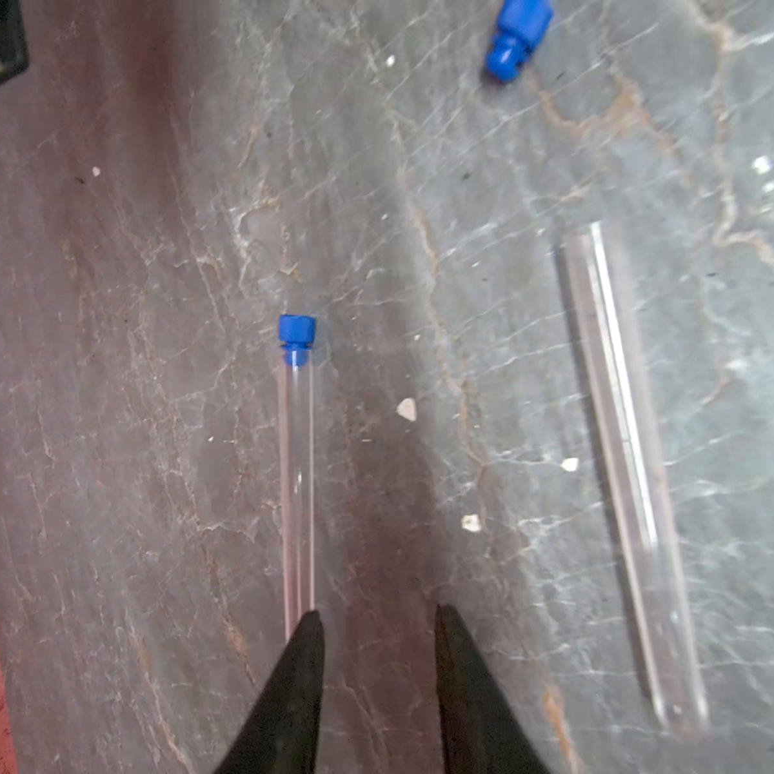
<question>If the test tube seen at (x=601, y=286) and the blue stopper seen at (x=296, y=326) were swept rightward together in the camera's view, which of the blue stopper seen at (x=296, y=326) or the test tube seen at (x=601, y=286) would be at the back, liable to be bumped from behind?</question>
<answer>the blue stopper</answer>
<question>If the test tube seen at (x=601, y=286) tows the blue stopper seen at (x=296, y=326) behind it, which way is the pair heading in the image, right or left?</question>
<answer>right</answer>
